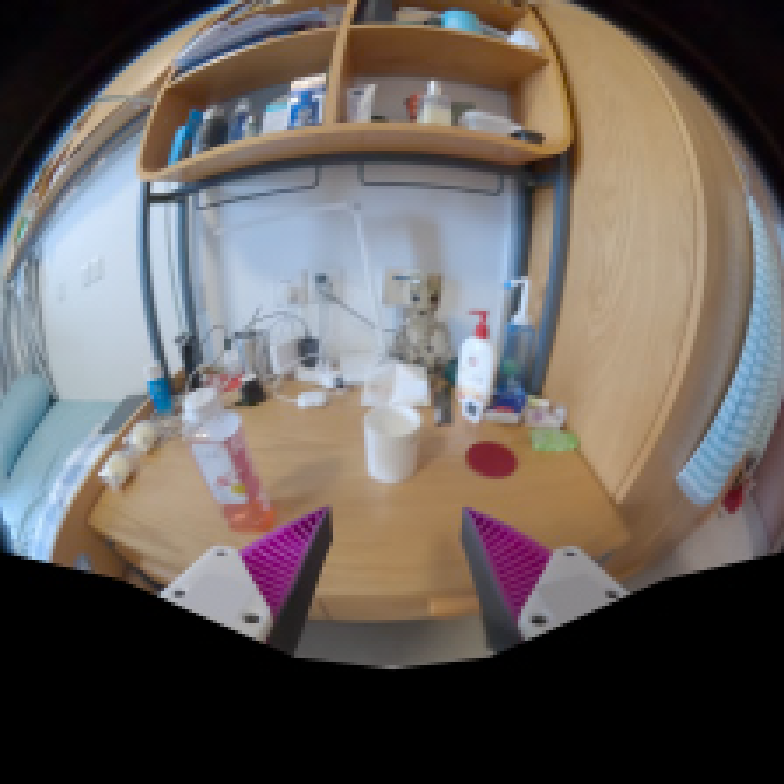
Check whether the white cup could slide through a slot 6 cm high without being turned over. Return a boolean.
False
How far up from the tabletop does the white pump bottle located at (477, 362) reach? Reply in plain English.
It stands 15.4 cm high.
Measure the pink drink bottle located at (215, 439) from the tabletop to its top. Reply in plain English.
I'd say 18.9 cm.
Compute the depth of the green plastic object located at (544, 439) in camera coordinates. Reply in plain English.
Roughly 48.8 cm.
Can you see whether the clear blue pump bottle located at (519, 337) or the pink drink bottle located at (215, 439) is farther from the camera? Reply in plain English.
The clear blue pump bottle, I'd say.
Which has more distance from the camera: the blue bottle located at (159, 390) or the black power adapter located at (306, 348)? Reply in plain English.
That would be the black power adapter.
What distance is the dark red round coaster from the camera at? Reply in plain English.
The camera is 46.7 cm from the dark red round coaster.
